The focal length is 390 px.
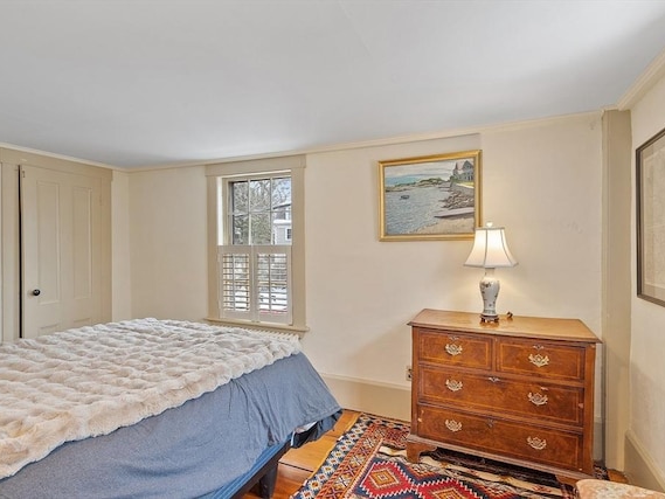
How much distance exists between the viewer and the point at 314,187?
336 centimetres

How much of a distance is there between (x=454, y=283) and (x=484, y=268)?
368mm

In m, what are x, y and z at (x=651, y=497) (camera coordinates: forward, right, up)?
(1.27, 1.02, -0.79)

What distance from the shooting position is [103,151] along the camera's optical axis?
3.34 meters

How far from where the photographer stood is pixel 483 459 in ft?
8.06

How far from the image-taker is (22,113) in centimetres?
236

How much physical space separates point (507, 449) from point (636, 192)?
1.64 meters

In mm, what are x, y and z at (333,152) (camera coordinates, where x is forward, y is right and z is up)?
(3277, 7, 824)

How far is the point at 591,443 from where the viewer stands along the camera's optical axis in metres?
2.08

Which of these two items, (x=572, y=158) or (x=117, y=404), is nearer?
(x=117, y=404)

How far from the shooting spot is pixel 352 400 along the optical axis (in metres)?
3.23

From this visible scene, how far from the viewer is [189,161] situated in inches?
148

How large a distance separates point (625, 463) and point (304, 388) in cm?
196

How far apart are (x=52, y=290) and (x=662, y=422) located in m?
4.45

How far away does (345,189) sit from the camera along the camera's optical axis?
3251mm

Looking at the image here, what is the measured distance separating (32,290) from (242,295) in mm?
1819

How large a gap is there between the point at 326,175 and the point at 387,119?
33.8 inches

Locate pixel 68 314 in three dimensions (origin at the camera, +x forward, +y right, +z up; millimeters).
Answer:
(3592, -2534, -627)

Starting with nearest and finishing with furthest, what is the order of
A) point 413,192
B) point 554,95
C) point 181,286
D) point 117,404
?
point 117,404 → point 554,95 → point 413,192 → point 181,286

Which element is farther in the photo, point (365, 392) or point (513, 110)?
point (365, 392)

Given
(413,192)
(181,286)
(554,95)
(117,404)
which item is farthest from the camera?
(181,286)

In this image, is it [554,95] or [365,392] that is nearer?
[554,95]

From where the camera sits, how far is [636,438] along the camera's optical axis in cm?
225
